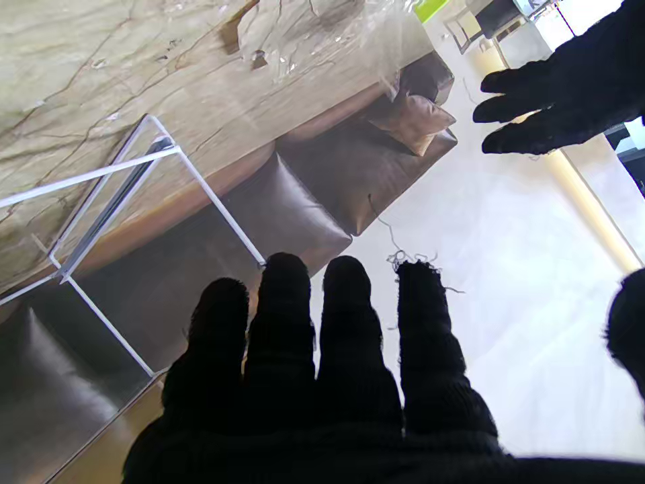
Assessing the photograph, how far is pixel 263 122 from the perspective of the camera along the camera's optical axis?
0.422 m

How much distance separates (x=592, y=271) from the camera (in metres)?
0.932

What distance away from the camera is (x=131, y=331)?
45.0cm

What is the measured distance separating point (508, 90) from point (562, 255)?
0.777 m

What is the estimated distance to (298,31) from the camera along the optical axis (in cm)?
26.4

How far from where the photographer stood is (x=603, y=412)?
2.591 feet

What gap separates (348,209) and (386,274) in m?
0.138

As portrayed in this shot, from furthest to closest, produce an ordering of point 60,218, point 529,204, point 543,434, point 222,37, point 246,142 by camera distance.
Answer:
point 529,204
point 543,434
point 246,142
point 60,218
point 222,37

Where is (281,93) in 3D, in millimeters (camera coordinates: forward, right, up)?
(375, -41, 151)

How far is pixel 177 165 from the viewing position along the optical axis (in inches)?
14.56

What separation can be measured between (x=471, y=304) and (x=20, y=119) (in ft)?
2.387

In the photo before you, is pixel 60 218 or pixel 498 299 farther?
pixel 498 299

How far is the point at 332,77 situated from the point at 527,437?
2.363 ft

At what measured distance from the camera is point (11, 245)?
28.6 cm

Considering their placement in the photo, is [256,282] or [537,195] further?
[537,195]

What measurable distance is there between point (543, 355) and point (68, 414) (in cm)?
83.1

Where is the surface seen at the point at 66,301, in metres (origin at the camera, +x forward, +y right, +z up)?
(0.429, -0.294, -0.068)

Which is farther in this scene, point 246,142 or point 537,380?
point 537,380

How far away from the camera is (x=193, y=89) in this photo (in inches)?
9.78

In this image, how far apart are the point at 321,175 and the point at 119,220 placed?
357mm

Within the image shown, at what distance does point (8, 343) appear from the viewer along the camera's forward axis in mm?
396

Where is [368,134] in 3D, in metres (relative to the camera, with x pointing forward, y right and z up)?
(0.756, 0.096, 0.222)

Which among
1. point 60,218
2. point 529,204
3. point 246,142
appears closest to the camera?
point 60,218
